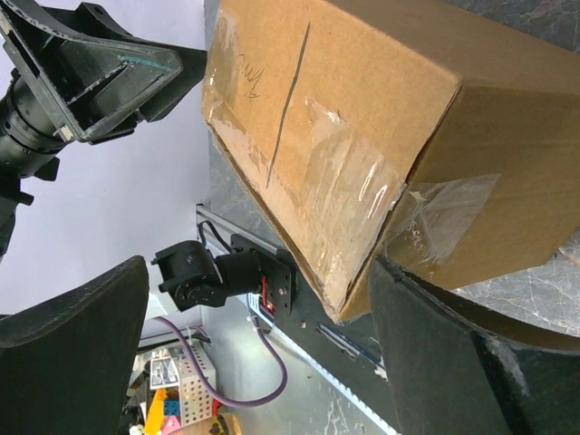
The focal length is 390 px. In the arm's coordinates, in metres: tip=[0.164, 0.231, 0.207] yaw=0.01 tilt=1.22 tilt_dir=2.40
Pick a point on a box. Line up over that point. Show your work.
Box: at (430, 140)
Going straight down, the gripper lands at: (338, 250)
Offset right in the picture ≈ 0.043 m
Offset up in the picture ≈ 0.047 m
Picture right, in the arm's axes = (cos(yaw), sin(yaw)) = (cos(0.01), sin(0.01)) = (1.000, 0.010)
Picture up, in the arm's axes = (-sin(yaw), cos(yaw)) = (-0.010, 1.000)
Move = offset right × picture right + offset up × picture up = 0.043 × (1.000, 0.010) + 0.047 × (-0.010, 1.000) = (0.043, 0.047) m
New position = tip + move = (0.164, 0.231) + (0.043, 0.047) = (0.207, 0.278) m
Length of the move = √(0.043² + 0.047²) = 0.064 m
Lined up before moving (within 0.02 m)? 0.064 ≥ 0.02, so no
